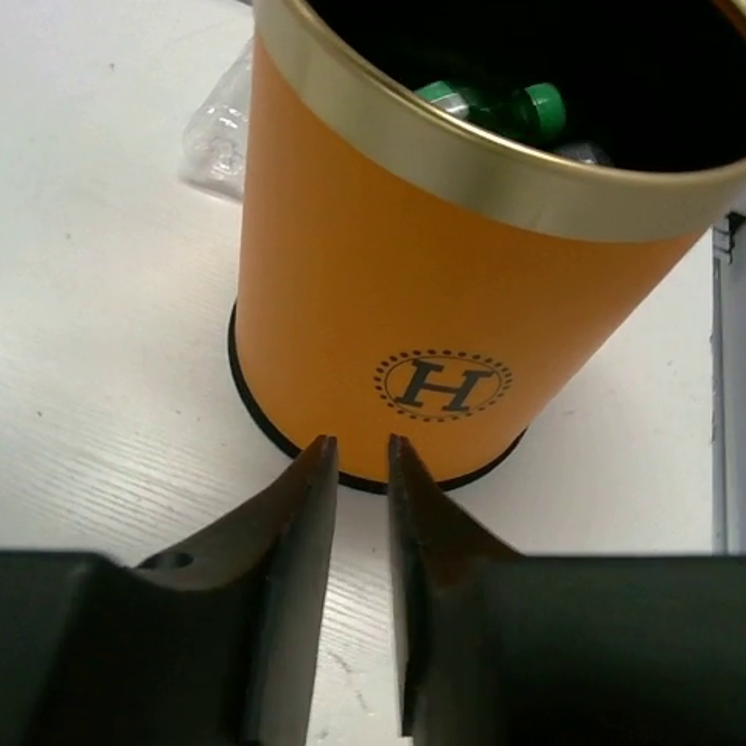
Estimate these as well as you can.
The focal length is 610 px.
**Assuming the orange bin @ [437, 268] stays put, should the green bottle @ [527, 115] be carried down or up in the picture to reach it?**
down

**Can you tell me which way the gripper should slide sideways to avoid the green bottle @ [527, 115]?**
left

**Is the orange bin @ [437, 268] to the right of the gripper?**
yes

